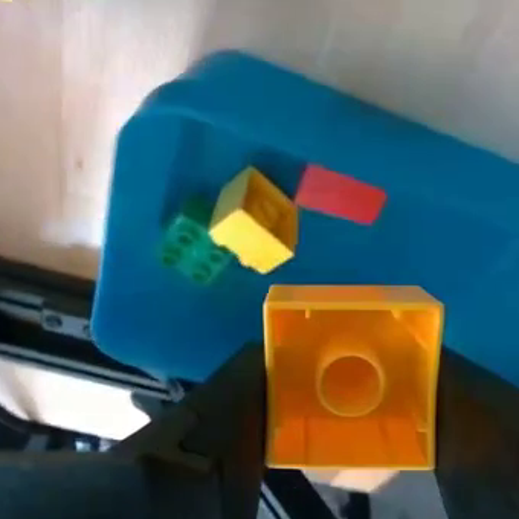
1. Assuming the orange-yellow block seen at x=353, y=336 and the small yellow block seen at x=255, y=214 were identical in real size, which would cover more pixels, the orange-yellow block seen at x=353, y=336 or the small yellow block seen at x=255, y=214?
the orange-yellow block
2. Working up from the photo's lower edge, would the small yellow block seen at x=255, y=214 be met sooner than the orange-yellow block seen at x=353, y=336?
no
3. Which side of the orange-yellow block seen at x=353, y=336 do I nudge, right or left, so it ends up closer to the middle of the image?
right
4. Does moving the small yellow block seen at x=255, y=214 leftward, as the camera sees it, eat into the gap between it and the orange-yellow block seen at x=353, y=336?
no
